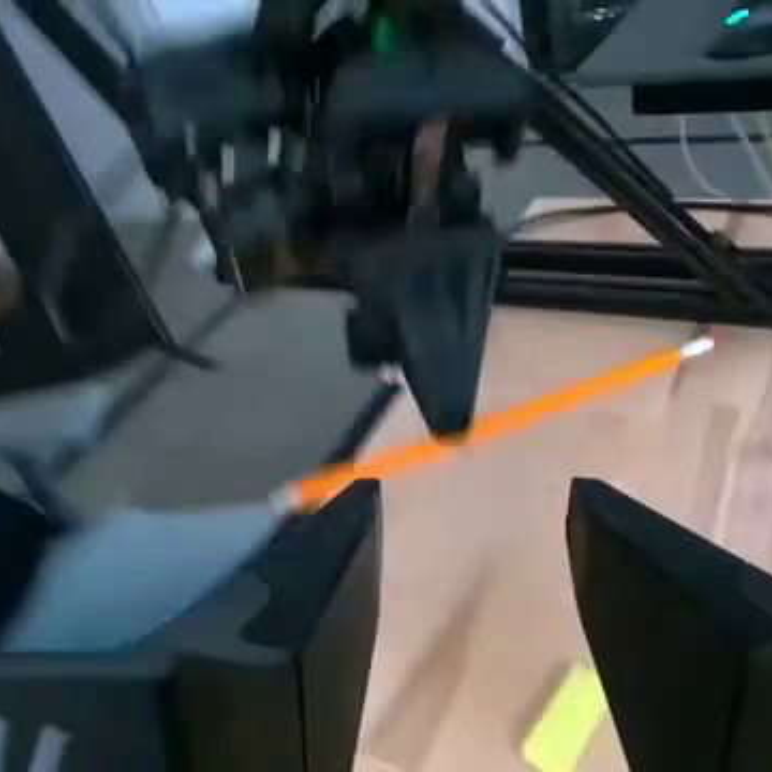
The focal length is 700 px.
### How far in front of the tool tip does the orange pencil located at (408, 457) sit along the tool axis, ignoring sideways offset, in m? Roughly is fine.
The orange pencil located at (408, 457): 0.31 metres.

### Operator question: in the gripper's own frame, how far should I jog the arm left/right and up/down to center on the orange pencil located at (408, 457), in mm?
Move 17 millimetres to the left and 148 millimetres down.

